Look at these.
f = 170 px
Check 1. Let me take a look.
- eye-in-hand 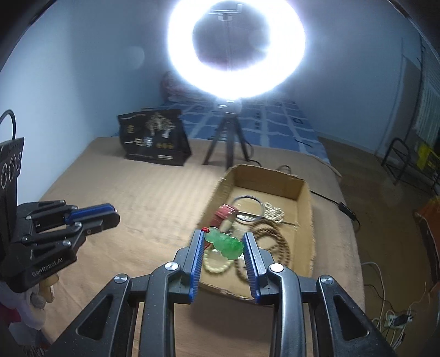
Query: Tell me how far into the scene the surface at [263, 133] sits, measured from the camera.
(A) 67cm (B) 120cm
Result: (A) 67cm
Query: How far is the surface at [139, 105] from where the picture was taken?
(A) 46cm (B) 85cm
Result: (B) 85cm
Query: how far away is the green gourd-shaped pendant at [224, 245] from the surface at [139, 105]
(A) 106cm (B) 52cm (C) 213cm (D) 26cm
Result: (A) 106cm
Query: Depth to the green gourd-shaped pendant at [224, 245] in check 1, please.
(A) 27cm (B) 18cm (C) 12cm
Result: (C) 12cm
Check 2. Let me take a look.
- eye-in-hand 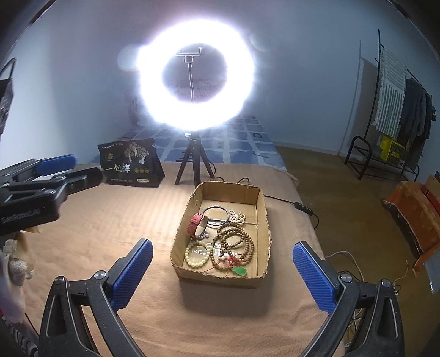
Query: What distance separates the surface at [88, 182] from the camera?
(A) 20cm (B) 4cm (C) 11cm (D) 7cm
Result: (C) 11cm
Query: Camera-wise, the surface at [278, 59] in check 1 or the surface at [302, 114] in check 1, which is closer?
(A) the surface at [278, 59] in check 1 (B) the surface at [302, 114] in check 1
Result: (A) the surface at [278, 59] in check 1
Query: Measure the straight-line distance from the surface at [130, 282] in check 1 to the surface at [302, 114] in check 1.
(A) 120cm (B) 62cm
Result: (A) 120cm
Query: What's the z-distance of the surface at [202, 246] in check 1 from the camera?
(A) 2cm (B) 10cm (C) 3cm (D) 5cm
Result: (B) 10cm
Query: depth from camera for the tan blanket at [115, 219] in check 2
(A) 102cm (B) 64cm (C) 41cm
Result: (C) 41cm
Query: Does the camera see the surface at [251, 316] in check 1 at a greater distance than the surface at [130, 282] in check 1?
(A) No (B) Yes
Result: (B) Yes
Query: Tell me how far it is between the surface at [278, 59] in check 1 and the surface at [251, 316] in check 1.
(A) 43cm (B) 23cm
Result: (A) 43cm
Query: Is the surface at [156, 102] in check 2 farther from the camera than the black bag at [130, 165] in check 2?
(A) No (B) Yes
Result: (A) No
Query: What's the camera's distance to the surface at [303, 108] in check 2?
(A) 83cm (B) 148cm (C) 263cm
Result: (B) 148cm
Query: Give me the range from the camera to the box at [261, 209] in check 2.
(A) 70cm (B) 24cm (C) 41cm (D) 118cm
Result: (C) 41cm
